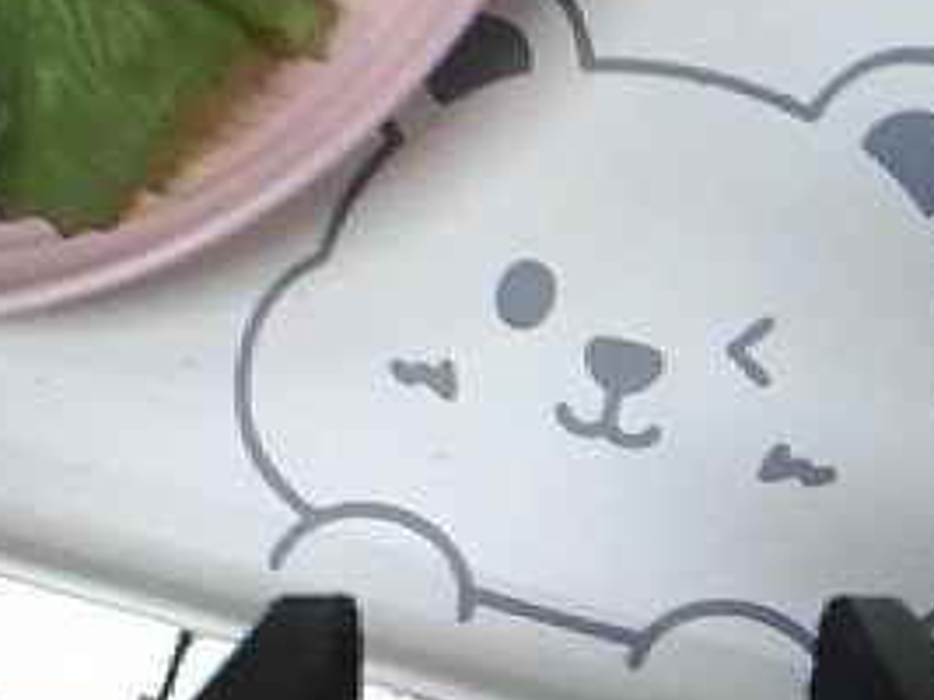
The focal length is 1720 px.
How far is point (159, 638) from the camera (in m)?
0.26
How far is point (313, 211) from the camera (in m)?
0.27
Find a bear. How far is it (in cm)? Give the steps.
Pixel: (620, 337)
Opposite edges: (577, 630), (697, 68)
Apparent size = sqrt((697 - 577)^2 + (630 - 68)^2) = 575 px
Real size: about 8.6 cm
Distance = focal length * real size / apparent size = 1720 * 8.6 / 575 = 25.7 cm
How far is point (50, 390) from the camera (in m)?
0.27
